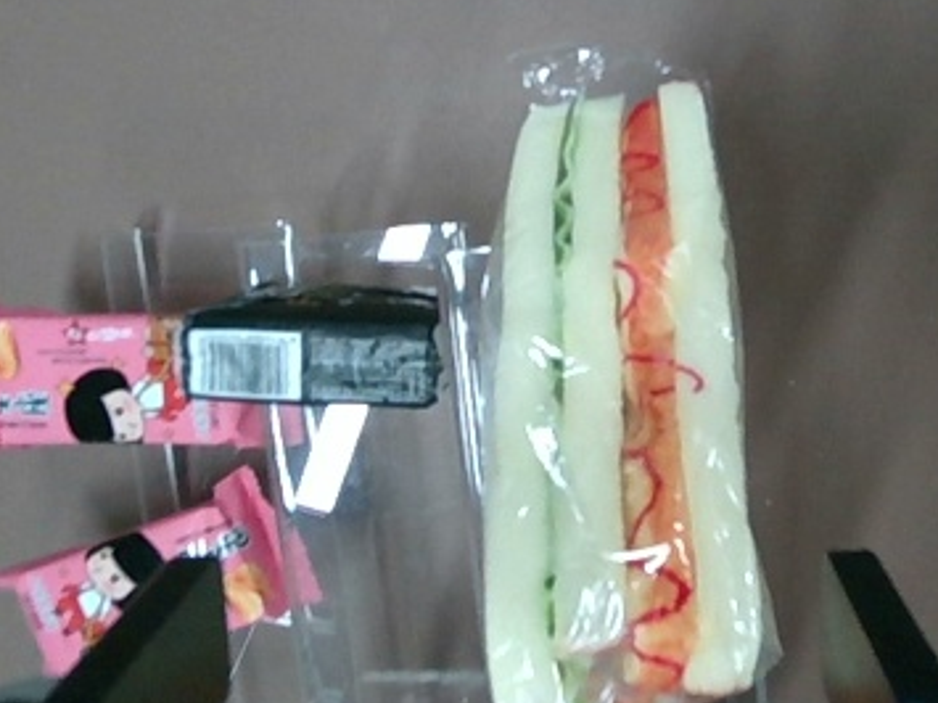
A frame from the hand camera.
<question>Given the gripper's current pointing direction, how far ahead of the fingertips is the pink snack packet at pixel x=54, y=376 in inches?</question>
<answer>8.4 inches</answer>
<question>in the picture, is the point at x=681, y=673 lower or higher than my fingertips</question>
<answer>lower</answer>
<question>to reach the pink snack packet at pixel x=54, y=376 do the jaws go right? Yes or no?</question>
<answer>no</answer>
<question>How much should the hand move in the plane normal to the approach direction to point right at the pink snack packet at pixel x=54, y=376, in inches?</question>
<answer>7.5 inches to the left; 1.4 inches down</answer>
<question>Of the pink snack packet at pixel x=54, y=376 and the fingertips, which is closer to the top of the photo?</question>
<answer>the pink snack packet at pixel x=54, y=376</answer>
